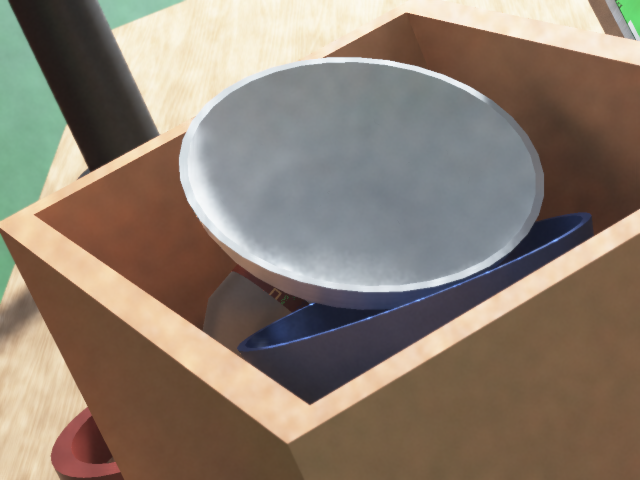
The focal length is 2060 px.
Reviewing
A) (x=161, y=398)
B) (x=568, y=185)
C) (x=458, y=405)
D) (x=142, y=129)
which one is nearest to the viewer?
(x=458, y=405)

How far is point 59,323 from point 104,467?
0.503ft

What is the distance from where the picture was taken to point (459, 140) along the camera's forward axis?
76.5cm

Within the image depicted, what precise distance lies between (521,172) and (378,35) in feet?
0.418

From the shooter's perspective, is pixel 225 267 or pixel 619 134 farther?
pixel 225 267

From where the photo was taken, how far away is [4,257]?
3.849 metres

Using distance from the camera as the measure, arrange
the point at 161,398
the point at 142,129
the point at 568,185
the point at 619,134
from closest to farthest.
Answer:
the point at 161,398 < the point at 619,134 < the point at 568,185 < the point at 142,129

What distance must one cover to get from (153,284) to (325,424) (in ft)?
0.961

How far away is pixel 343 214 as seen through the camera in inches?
29.63

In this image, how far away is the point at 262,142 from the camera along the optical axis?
763 mm

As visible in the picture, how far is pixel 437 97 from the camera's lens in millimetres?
769

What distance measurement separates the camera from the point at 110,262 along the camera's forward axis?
0.814 meters

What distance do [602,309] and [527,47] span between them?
208mm

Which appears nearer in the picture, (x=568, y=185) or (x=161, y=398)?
(x=161, y=398)

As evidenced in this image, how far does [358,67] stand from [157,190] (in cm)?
10.1

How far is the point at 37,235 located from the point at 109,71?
1.566ft

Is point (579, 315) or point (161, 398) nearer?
point (579, 315)

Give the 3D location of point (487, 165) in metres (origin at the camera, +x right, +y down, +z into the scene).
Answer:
(0.061, -0.027, 0.755)

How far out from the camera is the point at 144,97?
153.1 centimetres

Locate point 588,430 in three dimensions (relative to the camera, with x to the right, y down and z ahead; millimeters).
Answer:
(75, 53, 573)

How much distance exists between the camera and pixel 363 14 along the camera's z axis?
149.9 cm

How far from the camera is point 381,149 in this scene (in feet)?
2.538

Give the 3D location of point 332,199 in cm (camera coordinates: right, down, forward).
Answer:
(0.5, -1.5, 75.9)
